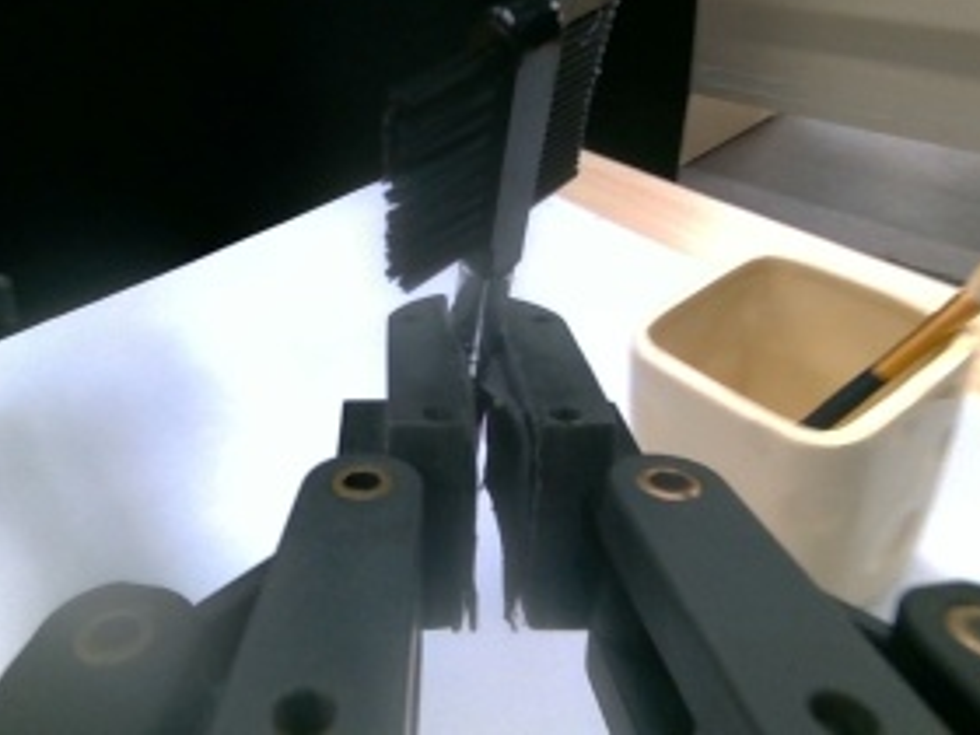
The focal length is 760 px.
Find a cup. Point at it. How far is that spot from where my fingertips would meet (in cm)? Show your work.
Where the fingertips would meet: pixel (461, 357), depth ≈ 11.2 cm
Cup: pixel (750, 351), depth ≈ 29.8 cm
Forward = object depth - fingertip depth = 29.8 - 11.2 = 18.6 cm
Right of the fingertips ≈ 12.9 cm
Down from the fingertips ≈ 0.9 cm
Distance = sqrt(forward^2 + right^2 + down^2) = sqrt(18.6^2 + 12.9^2 + 0.9^2) = 22.7 cm
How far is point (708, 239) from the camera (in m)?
0.523
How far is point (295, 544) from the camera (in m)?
0.061
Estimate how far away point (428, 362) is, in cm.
9.1
